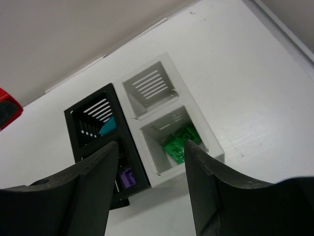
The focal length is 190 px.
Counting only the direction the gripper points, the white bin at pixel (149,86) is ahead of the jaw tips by 8.1 inches.
